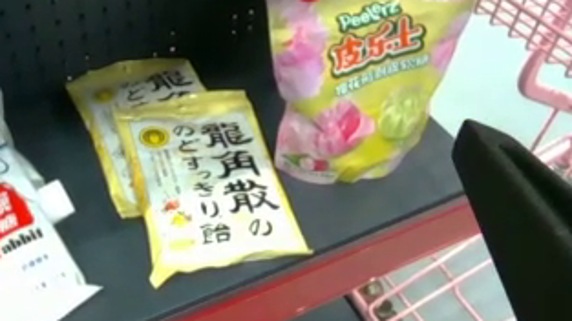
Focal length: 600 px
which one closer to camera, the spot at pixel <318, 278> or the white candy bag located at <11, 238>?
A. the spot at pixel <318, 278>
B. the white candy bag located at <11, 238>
B.
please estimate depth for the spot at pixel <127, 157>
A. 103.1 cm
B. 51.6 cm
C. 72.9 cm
B.
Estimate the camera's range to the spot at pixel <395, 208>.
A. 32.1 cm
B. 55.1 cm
B.
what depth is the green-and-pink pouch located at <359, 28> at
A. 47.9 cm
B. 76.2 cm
A.
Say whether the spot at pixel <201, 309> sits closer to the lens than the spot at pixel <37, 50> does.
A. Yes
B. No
A.
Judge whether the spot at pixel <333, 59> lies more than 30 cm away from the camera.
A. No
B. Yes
B.
